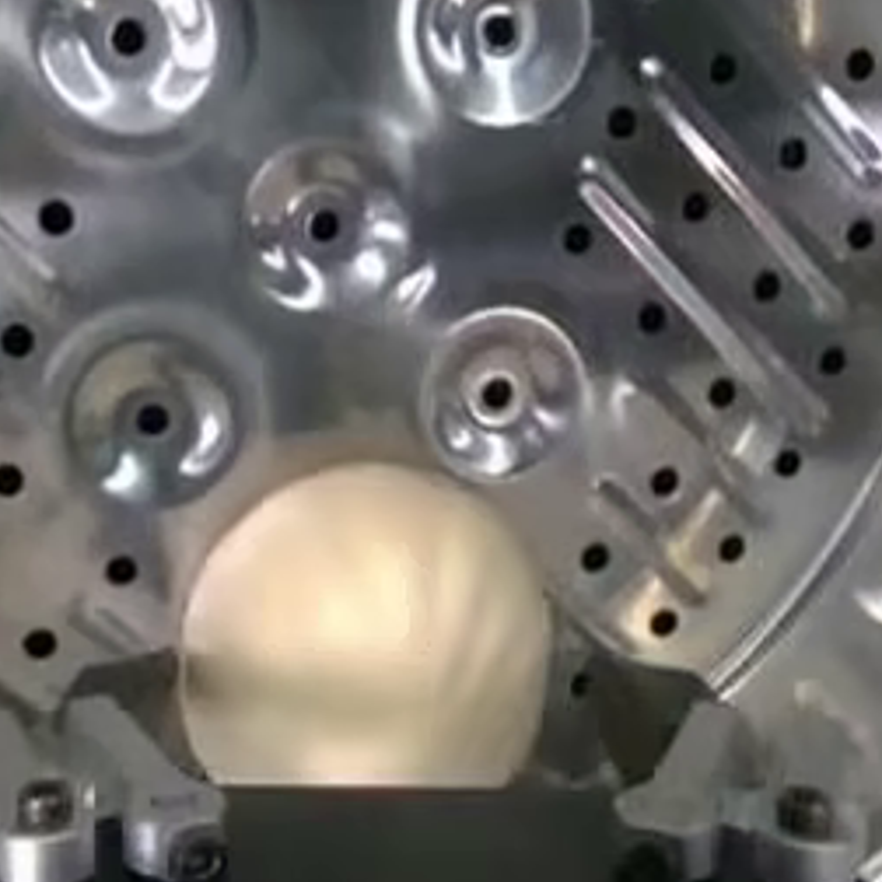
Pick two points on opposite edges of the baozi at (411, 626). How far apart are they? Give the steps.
Actual size ≈ 7.7 cm
Edge pixels: (184, 622), (552, 629)
Size in the image = √((552 - 184)² + (629 - 622)²) = 368 px
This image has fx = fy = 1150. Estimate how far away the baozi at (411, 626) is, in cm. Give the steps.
Depth = focal length · actual size / size in the image = 1150 · 7.7 / 368 = 24.1 cm
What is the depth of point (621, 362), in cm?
24.0
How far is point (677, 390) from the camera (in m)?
0.24
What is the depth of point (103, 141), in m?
0.21
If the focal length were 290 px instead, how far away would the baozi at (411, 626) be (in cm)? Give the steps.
Depth = focal length · actual size / size in the image = 290 · 7.7 / 368 = 6.1 cm
